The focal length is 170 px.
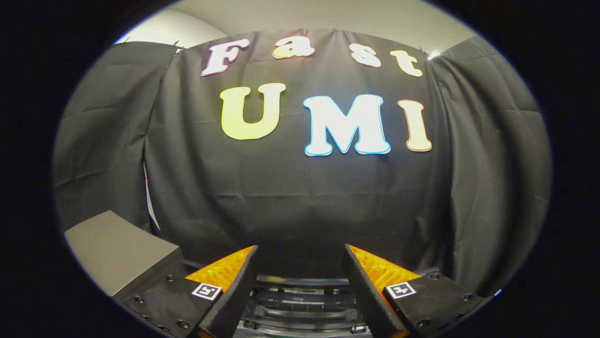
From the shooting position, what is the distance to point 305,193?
707mm

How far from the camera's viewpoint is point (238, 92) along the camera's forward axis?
0.745 meters

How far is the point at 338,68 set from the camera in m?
0.700

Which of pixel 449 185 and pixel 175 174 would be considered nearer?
pixel 449 185

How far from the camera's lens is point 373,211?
677mm

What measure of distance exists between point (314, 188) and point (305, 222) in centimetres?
17.7

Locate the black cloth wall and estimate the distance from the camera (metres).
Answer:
(300, 195), 0.710 metres

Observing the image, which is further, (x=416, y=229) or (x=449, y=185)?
(x=416, y=229)

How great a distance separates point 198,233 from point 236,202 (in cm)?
32.8

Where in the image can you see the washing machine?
(302,308)

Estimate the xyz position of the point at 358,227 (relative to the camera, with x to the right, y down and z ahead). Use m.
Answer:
(0.257, 0.290, 0.678)

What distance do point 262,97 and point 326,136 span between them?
37.6 centimetres

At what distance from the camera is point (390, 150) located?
0.670 m

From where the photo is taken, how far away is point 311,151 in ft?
2.322

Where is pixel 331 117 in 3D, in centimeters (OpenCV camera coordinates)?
(13.4, -25.5, 69.6)

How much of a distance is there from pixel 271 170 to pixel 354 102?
0.505m

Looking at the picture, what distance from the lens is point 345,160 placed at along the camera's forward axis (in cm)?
68.8

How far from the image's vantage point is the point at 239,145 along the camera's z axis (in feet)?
2.451
